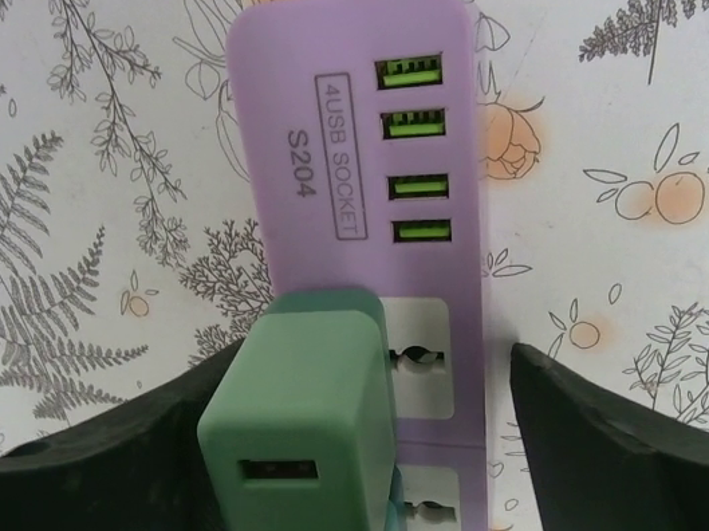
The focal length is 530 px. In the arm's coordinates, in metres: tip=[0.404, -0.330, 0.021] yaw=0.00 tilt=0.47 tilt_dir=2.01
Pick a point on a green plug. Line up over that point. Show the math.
Green plug: pixel (308, 453)
Where the gripper would land: (385, 352)
Error right in the image ≈ 0.003 m
Error up in the image ≈ 0.024 m (measured in the arm's xy plane; from this camera angle, the point appears below the landing spot)
Image right, in the arm's axes = (cos(yaw), sin(yaw)) = (cos(0.00), sin(0.00)) = (1.000, 0.000)
Image up, in the arm's axes = (-sin(yaw), cos(yaw)) = (0.000, 1.000)
Move = error right × image right + error up × image up = 0.003 × (1.000, 0.000) + 0.024 × (0.000, 1.000) = (0.003, 0.024) m
New position = tip + move = (0.404, -0.330) + (0.003, 0.024) = (0.407, -0.306) m
Distance to move = √(0.003² + 0.024²) = 0.024 m
Lined up before moving (within 0.02 m)? 0.024 ≥ 0.02, so no
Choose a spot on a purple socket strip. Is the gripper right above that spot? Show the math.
Purple socket strip: pixel (347, 140)
Where the gripper would land: (385, 352)
Error right in the image ≈ -0.003 m
Error up in the image ≈ 0.063 m
Image right, in the arm's axes = (cos(yaw), sin(yaw)) = (cos(0.00), sin(0.00)) = (1.000, 0.000)
Image up, in the arm's axes = (-sin(yaw), cos(yaw)) = (0.000, 1.000)
Move = error right × image right + error up × image up = -0.003 × (1.000, 0.000) + 0.063 × (0.000, 1.000) = (-0.003, 0.063) m
New position = tip + move = (0.404, -0.330) + (-0.003, 0.063) = (0.401, -0.267) m
Distance to move = √((-0.003)² + 0.063²) = 0.063 m
Lined up (within 0.02 m)? 0.063 ≥ 0.02, so no
